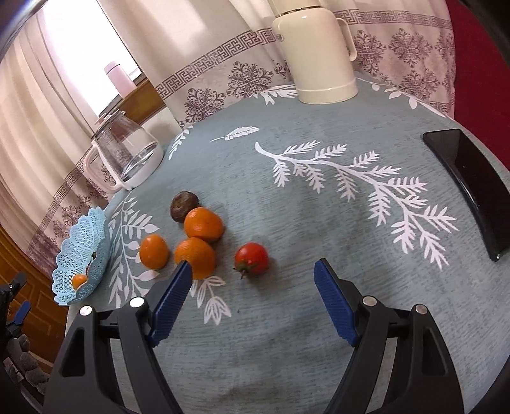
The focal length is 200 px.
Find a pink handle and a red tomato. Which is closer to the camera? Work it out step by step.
Pink handle: pixel (87, 161), depth ≈ 33.1 cm
Red tomato: pixel (250, 260), depth ≈ 14.4 cm
Comparison: 14.4 < 33.1
Answer: red tomato
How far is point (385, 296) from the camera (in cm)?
10.0
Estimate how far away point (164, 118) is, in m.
0.57
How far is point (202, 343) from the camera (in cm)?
13.1
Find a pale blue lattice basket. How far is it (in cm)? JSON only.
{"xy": [87, 238], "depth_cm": 32.6}
